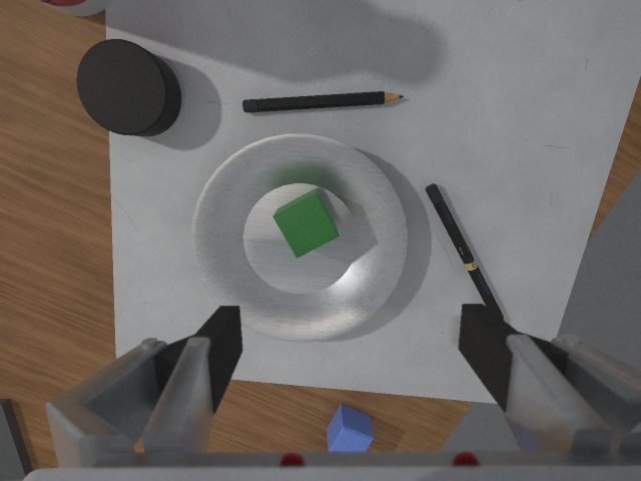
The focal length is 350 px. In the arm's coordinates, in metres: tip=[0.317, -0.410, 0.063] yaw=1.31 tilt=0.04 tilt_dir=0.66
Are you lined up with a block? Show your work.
Block: pixel (305, 222)
Going straight down, the gripper lands at: (334, 253)
Gap right in the image ≈ -0.019 m
Gap up in the image ≈ 0.029 m
Image right, in the arm's axes = (cos(yaw), sin(yaw)) = (cos(1.31), sin(1.31)) = (0.258, 0.966)
Image up, in the arm's axes = (-sin(yaw), cos(yaw)) = (-0.966, 0.258)
Move = gap right × image right + gap up × image up = -0.019 × (0.258, 0.966) + 0.029 × (-0.966, 0.258) = (-0.033, -0.011) m
Goal = tip + move = (0.317, -0.410) + (-0.033, -0.011) = (0.284, -0.421) m
Length of the move = √((-0.033)² + (-0.011)²) = 0.035 m
Lined up (within 0.02 m)? 0.035 ≥ 0.02, so no
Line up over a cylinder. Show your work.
Cylinder: pixel (128, 88)
Going straight down, the gripper lands at: (334, 253)
Gap right in the image ≈ -0.120 m
Gap up in the image ≈ 0.108 m
Image right, in the arm's axes = (cos(yaw), sin(yaw)) = (cos(1.31), sin(1.31)) = (0.258, 0.966)
Image up, in the arm's axes = (-sin(yaw), cos(yaw)) = (-0.966, 0.258)
Move = gap right × image right + gap up × image up = -0.120 × (0.258, 0.966) + 0.108 × (-0.966, 0.258) = (-0.135, -0.088) m
Goal = tip + move = (0.317, -0.410) + (-0.135, -0.088) = (0.182, -0.498) m
Length of the move = √((-0.135)² + (-0.088)²) = 0.161 m
Lined up already (within 0.02 m)? 0.161 ≥ 0.02, so no
